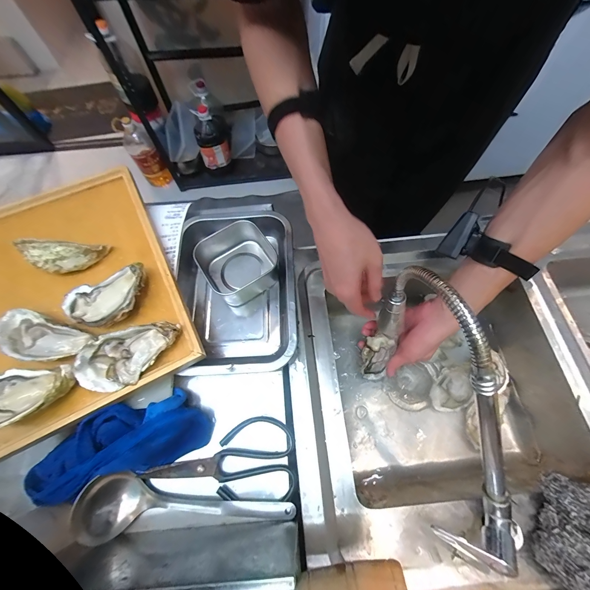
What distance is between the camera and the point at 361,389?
0.480 metres

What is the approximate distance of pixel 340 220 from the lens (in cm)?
30.8

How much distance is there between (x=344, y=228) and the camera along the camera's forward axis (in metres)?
0.308

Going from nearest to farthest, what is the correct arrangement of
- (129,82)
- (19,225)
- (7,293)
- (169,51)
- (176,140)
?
(7,293), (19,225), (129,82), (169,51), (176,140)

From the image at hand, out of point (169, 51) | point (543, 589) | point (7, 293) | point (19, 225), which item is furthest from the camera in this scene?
point (169, 51)

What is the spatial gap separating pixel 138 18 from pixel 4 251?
4.595 feet

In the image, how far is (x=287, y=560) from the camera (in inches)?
11.01

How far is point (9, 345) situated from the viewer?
328mm

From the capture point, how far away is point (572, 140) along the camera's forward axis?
11.48 inches

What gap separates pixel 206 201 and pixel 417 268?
56.96 inches

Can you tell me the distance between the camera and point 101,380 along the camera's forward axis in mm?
314

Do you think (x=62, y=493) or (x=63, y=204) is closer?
(x=62, y=493)

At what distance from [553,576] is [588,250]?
0.475 metres

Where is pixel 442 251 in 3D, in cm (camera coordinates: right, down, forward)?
(22.7, -6.7, 40.9)

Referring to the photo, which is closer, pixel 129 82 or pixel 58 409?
pixel 58 409

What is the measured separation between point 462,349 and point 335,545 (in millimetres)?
399

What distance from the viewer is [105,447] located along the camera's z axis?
315 mm

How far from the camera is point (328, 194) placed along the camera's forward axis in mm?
306

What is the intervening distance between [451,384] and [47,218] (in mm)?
758

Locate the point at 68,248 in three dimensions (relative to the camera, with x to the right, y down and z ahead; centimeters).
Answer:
(-30.9, -6.4, 36.3)

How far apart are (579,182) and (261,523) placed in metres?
0.522

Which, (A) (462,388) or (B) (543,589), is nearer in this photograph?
(B) (543,589)

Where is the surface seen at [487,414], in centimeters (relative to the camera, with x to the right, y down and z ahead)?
(17.7, 11.0, 24.6)
